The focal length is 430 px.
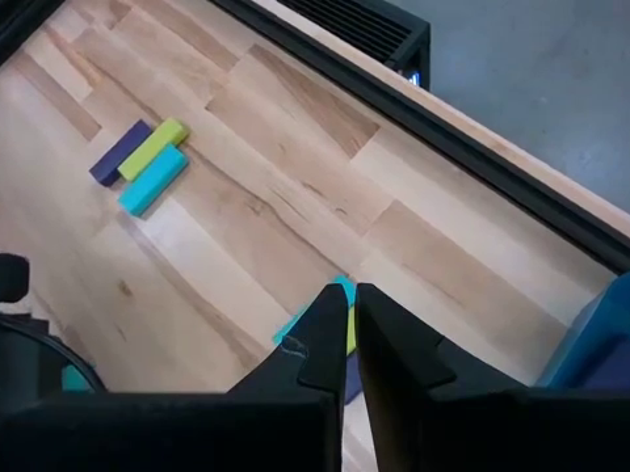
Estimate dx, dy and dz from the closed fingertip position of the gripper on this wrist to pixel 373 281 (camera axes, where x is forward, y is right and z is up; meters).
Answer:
(0.236, 0.036, -0.019)

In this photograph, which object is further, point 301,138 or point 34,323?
point 301,138

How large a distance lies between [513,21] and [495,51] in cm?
12.2

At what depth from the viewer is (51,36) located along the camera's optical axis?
0.531m

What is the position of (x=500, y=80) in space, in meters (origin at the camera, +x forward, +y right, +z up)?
(1.268, 0.558, 0.467)

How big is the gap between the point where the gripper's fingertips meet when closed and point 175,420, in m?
0.079

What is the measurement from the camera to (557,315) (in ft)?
1.001

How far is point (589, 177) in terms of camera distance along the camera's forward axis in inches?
44.35

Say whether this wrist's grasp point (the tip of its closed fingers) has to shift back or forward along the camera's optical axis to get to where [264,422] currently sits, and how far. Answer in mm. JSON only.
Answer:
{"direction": "back", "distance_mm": 75}

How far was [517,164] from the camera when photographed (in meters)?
0.331

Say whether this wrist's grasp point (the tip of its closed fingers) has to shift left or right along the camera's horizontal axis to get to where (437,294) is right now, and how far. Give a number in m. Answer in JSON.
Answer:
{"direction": "right", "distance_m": 0.084}

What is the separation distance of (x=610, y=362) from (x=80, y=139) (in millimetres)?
527

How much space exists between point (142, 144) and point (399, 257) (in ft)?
0.905

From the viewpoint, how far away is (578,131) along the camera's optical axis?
3.831 ft

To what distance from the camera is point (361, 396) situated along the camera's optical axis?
1.061 feet

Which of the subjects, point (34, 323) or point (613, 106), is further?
point (613, 106)

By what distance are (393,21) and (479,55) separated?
0.655 m

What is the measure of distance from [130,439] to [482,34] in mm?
1544

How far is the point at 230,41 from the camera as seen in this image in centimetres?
45.5

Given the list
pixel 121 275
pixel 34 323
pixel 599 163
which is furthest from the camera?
pixel 599 163

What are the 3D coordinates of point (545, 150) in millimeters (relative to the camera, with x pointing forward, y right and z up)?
(1177, 642, 239)

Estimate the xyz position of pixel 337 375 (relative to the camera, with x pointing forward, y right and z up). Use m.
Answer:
(0.064, 0.003, -0.021)

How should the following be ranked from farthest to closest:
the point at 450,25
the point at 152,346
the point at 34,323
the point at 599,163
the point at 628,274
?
the point at 450,25 → the point at 599,163 → the point at 152,346 → the point at 34,323 → the point at 628,274

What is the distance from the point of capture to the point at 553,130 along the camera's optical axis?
3.893ft

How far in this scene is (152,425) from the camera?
3.4 cm

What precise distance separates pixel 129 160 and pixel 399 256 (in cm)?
28.0

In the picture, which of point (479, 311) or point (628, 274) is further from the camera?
point (479, 311)
